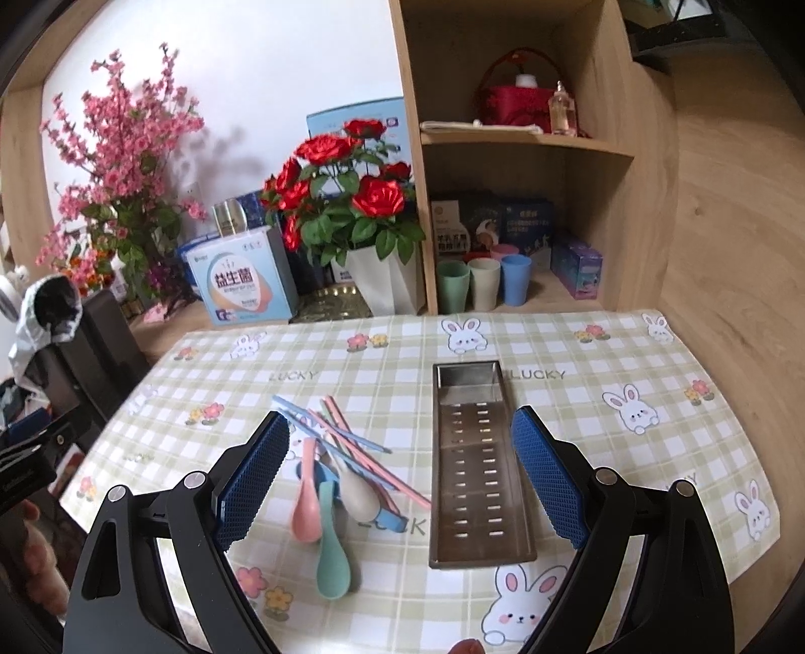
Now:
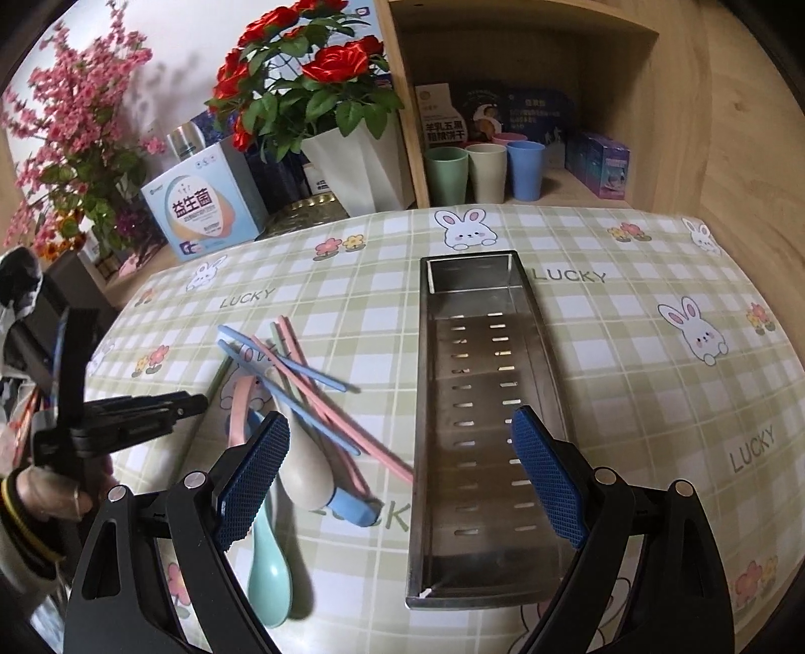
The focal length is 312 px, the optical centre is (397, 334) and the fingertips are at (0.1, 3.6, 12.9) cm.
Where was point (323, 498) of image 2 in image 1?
[373, 515]
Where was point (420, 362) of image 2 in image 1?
[434, 434]
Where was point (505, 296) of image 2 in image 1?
[489, 391]
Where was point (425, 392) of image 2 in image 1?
[436, 453]
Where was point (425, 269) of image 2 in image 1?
[435, 372]
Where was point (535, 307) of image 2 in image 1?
[506, 401]
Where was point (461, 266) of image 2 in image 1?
[459, 369]
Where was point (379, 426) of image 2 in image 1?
[405, 474]
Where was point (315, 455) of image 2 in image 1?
[367, 489]
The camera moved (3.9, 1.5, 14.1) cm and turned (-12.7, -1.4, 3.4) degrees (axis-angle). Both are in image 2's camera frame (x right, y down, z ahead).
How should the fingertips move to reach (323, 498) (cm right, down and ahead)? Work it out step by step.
In image 1: (373, 515)
Lens distortion: too large to triangulate
Depth ≈ 17.4 cm
Right of the camera ≈ -4.7 cm
Down from the camera ≈ 10.4 cm
From the fingertips = (right, down, depth) - fingertips = (-4.7, 10.4, 17.4) - (0.1, 3.6, 12.9) = (-4.8, 6.8, 4.5) cm
Between the fingers? no
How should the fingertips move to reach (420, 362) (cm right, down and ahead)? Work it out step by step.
In image 1: (434, 434)
Lens distortion: too large to triangulate
Depth ≈ 21.2 cm
Right of the camera = (x - centre x) × depth / focal length = (420 - 397) × 21.2 / 312 = 1.6 cm
Down from the camera = (y - centre y) × depth / focal length = (362 - 334) × 21.2 / 312 = 1.9 cm
From the fingertips = (right, down, depth) - fingertips = (1.6, 1.9, 21.2) - (0.1, 3.6, 12.9) = (1.5, -1.7, 8.3) cm
Between the fingers? no
